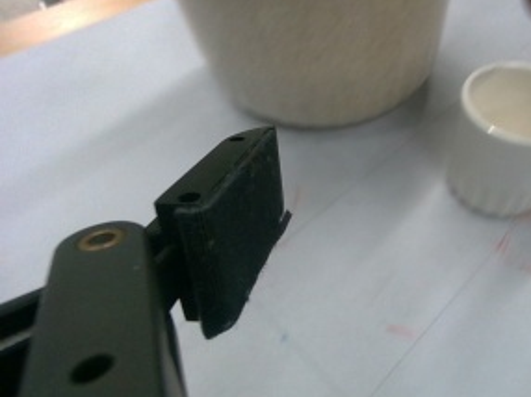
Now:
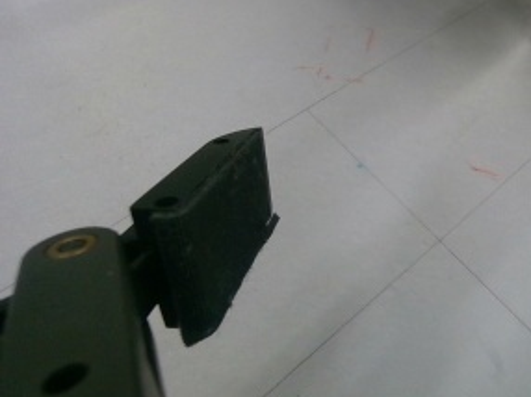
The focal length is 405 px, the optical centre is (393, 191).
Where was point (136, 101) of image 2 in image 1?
hidden
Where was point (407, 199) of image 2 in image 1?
[328, 369]
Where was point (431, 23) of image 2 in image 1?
[353, 173]
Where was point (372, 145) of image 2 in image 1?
[296, 314]
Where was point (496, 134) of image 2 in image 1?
[412, 287]
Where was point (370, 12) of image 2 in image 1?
[297, 168]
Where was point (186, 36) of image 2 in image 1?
[125, 213]
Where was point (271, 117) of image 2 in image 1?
hidden
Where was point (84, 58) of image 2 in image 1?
[26, 249]
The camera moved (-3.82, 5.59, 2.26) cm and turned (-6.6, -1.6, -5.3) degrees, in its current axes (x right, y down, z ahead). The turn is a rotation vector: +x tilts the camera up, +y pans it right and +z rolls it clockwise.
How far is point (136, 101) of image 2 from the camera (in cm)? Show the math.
Match in image 1: hidden, so can't triangulate
Depth ≈ 19.3 cm
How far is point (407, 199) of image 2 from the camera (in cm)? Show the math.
Match in image 1: (328, 369)
Lens distortion: small
Corrected for the turn = (328, 369) rotated by (6.6, 1.6, 5.3) degrees = (329, 309)
Shift in y = 309 − 199 = 110 px
Pixels from centre = 309 − 191 = 118 px
Depth = (focal length × move down − pixels from centre × move ahead) / shift = (405 × 5.59 − 118 × 2.26) / 110 = (2263.95 − 266.68) / 110 = 1997.27 / 110 = 18.2 cm
